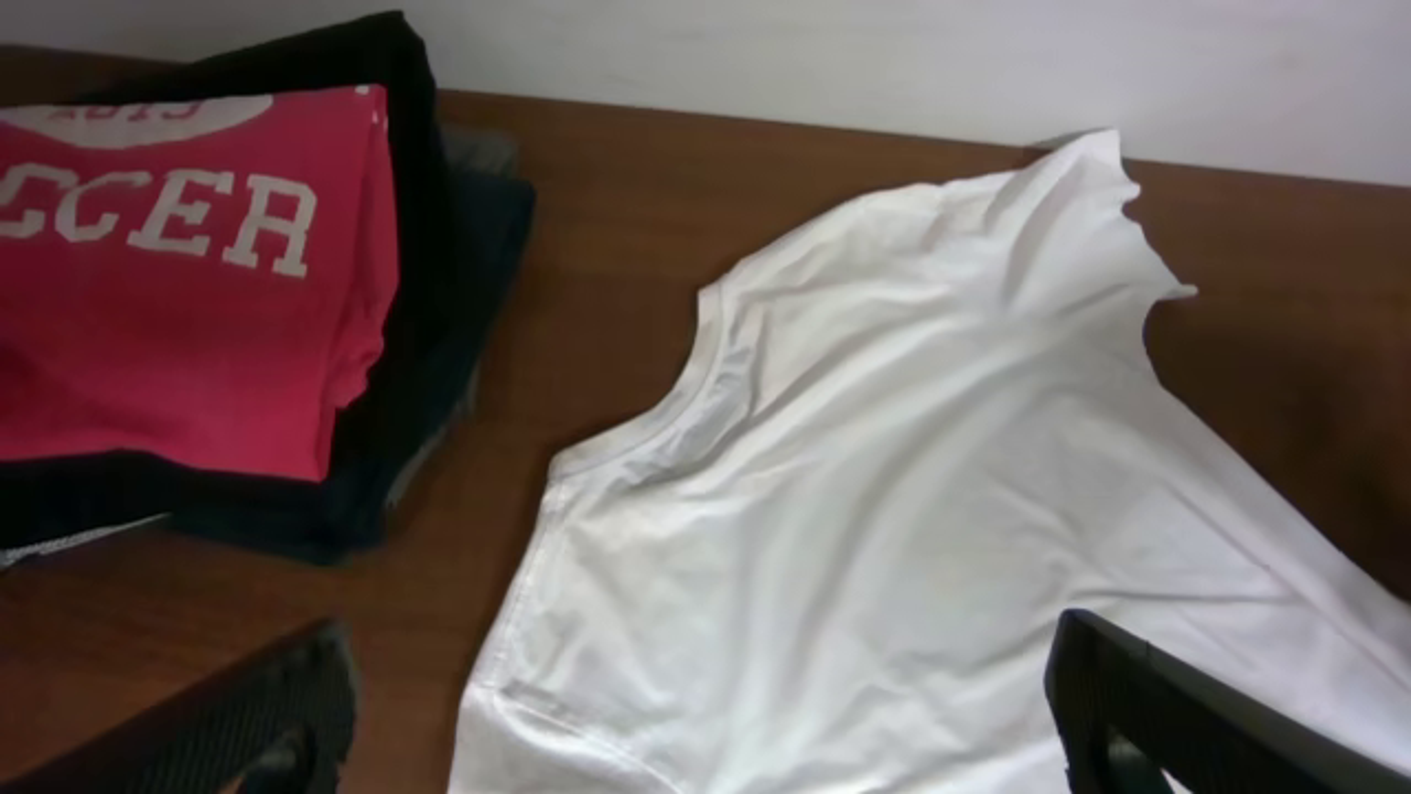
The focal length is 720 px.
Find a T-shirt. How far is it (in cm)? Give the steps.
Location: (199, 212)
Endpoints: (198, 100), (198, 466)
Size in pixels = 466 - 100 = 366 px
Real size ≈ 19.7 cm
Depth = focal length · real size / size in pixels = 720 · 19.7 / 366 = 38.8 cm
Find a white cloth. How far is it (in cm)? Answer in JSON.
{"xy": [918, 470], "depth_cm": 44.9}
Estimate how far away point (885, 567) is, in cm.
42.3
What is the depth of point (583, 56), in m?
0.518
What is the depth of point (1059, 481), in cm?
45.2
